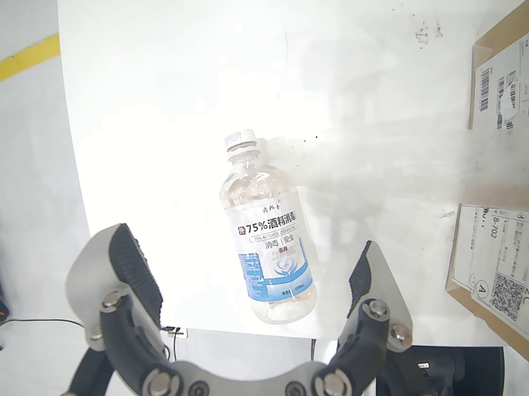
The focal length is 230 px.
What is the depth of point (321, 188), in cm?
23.5
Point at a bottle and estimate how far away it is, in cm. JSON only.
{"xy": [260, 200], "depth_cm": 18.4}
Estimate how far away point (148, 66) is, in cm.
24.4
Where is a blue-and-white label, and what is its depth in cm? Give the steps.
Pixel: (269, 232)
Edges: (261, 200), (286, 298)
Span in the image = sqrt((286 - 261)^2 + (298 - 200)^2) = 101 px
True span ≈ 8.9 cm
Distance from the camera = focal length * true span / span in the image = 230 * 8.9 / 101 = 20.3 cm
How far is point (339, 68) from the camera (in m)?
0.208
